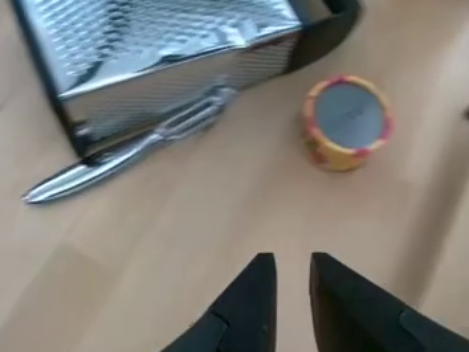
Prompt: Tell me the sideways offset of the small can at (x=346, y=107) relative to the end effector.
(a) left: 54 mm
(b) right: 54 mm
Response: (b)

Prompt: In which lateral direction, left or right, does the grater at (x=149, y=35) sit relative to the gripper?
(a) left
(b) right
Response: (a)

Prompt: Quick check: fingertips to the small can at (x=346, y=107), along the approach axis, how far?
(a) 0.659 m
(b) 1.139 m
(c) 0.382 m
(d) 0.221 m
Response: (d)

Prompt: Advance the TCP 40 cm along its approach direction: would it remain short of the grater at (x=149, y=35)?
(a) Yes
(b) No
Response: (b)

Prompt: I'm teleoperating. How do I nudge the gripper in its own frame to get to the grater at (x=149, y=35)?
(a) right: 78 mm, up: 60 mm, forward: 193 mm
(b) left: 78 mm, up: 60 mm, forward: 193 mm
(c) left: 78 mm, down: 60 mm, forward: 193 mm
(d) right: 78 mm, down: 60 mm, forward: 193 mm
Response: (b)

